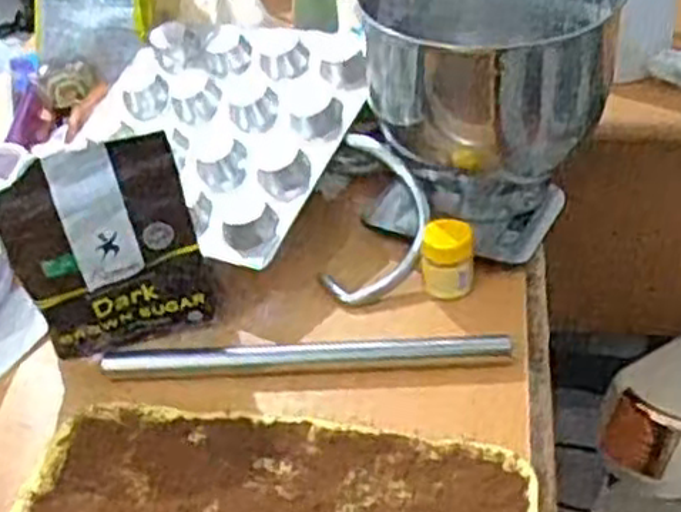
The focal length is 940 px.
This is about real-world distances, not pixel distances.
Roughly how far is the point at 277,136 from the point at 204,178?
3.39 inches

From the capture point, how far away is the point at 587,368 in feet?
5.063

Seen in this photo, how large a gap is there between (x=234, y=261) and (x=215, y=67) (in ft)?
0.878

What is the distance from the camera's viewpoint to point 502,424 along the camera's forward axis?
756 mm

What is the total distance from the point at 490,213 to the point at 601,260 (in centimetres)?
50.5

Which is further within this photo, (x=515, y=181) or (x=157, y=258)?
(x=515, y=181)

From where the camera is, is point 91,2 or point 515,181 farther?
point 91,2

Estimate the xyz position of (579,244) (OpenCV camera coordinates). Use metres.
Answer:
(0.322, -0.016, 1.304)

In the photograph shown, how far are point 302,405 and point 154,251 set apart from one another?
6.92 inches

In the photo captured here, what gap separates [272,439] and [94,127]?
1.412ft

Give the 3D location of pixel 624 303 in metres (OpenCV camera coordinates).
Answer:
(0.426, 0.071, 1.456)

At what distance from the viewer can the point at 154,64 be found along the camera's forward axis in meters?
1.019

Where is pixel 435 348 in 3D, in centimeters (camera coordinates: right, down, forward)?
(7.8, 7.7, 79.1)

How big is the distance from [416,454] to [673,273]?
819mm

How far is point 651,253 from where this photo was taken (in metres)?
1.354

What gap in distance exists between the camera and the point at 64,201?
2.377ft

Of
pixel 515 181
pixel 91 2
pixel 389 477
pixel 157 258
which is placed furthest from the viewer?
pixel 91 2

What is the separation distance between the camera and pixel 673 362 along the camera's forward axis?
1.221 m

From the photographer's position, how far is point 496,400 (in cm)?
76.5

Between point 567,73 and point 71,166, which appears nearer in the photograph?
point 71,166

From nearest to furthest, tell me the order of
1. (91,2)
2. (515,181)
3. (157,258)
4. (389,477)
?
(389,477) < (157,258) < (515,181) < (91,2)

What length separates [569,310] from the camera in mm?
1444

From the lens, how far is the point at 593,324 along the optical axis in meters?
1.503
